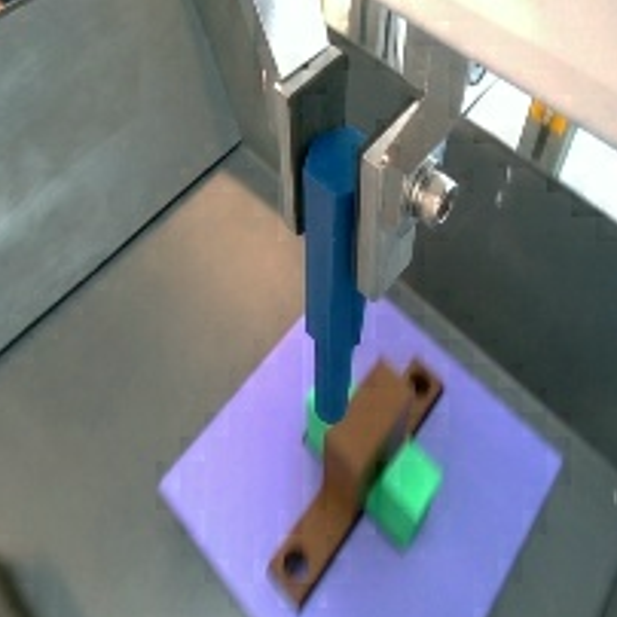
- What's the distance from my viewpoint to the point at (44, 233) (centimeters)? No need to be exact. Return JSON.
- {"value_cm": 51}
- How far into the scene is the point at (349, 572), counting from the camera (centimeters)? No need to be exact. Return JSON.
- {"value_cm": 34}
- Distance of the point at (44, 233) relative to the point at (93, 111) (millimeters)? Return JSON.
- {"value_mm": 115}
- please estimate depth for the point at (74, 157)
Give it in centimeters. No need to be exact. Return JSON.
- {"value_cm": 52}
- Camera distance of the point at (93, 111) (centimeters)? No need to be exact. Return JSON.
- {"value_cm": 54}
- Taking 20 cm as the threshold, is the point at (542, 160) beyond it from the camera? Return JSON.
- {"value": true}
